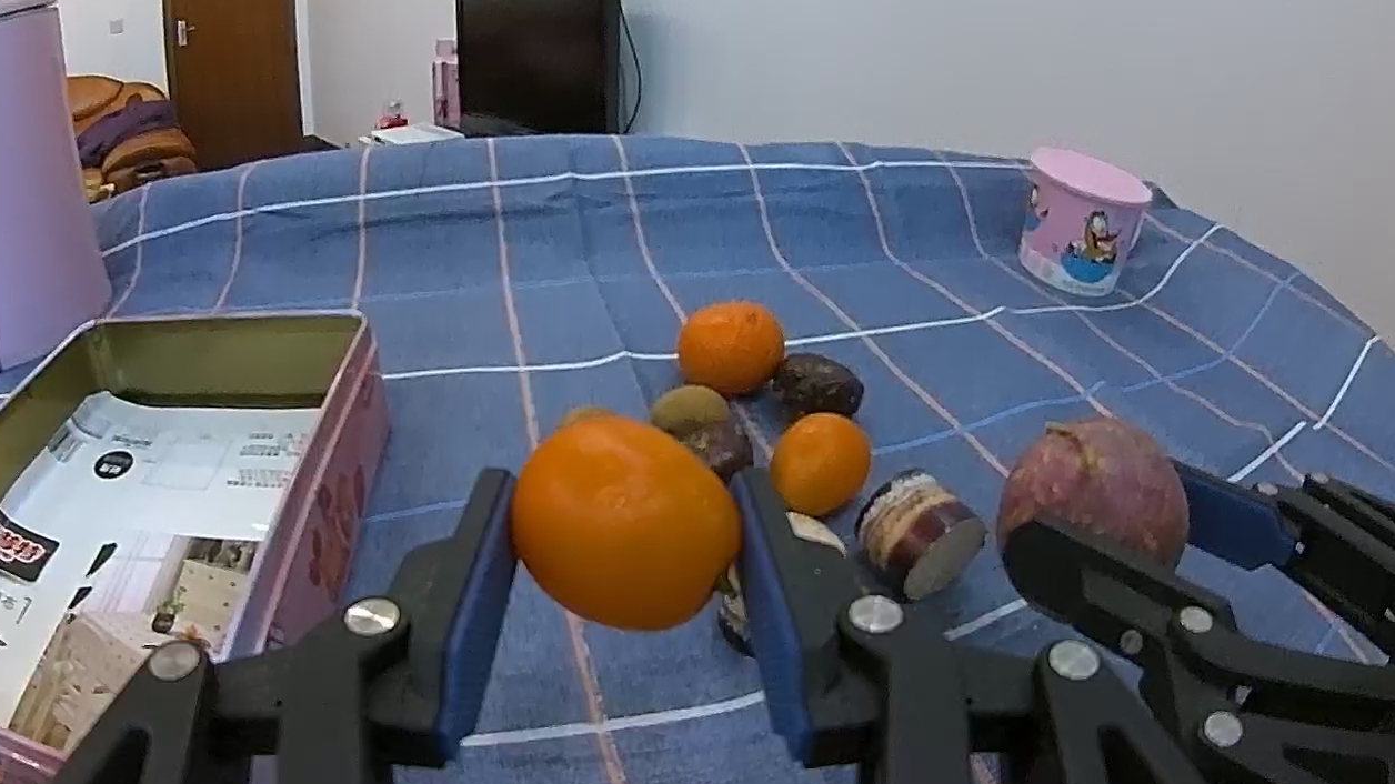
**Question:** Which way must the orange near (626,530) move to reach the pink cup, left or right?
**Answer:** right

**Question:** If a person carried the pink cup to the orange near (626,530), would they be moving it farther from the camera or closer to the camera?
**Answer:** closer

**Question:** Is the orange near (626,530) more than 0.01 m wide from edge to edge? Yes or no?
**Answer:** yes

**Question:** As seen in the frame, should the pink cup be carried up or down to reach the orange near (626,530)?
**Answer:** down

